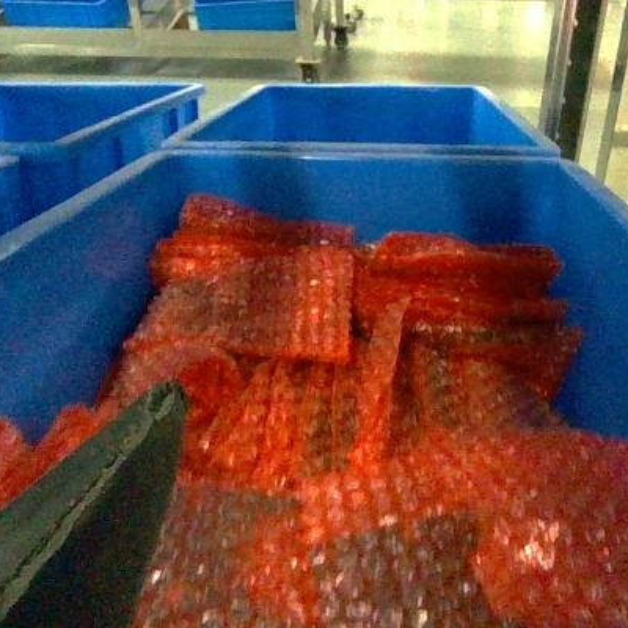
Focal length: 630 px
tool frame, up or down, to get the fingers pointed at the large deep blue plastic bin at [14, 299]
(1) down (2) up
1

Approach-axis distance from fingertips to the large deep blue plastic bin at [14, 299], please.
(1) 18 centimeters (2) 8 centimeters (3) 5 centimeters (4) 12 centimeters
1

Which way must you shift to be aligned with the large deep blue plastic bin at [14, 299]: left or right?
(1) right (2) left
2

